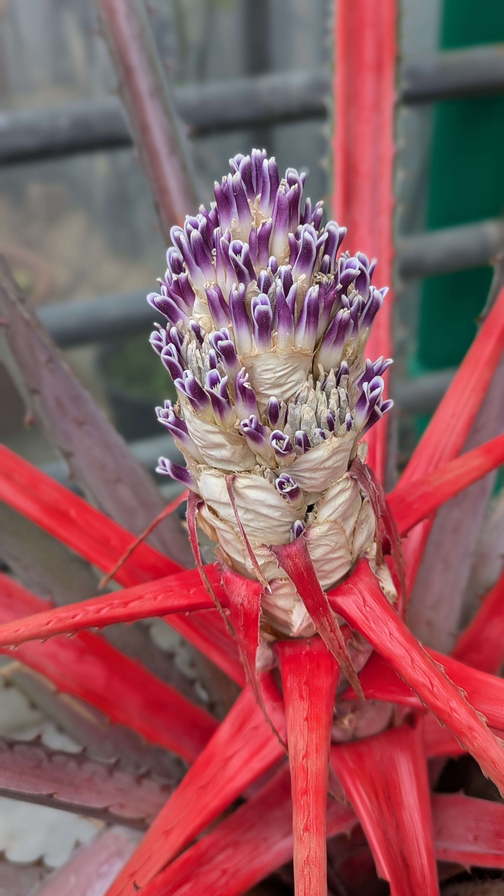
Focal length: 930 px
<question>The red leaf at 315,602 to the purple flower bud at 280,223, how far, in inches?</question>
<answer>7.1 in.</answer>
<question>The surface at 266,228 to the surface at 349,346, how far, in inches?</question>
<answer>2.7 in.</answer>
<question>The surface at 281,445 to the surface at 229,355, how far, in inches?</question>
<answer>1.9 in.</answer>
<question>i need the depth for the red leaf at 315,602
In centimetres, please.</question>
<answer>43.2 cm.</answer>
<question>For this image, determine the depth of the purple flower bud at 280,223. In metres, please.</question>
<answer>0.445 m.</answer>
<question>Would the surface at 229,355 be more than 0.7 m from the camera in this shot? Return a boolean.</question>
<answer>False</answer>
